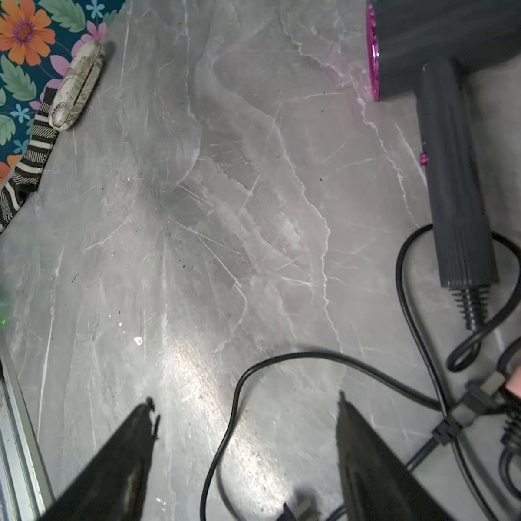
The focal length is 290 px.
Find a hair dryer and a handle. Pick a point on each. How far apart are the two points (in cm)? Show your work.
Hair dryer: pixel (433, 40), depth ≈ 21.1 cm
Handle: pixel (459, 219), depth ≈ 20.5 cm
Offset in the image plane ≈ 12.3 cm
Depth offset = 21.1 − 20.5 = 0.6 cm
Total distance = √(offset in the image plane² + depth offset²) = √(12.3² + 0.6²) = 12.3 cm
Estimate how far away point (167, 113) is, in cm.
42.4
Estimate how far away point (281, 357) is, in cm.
26.6
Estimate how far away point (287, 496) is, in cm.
23.9
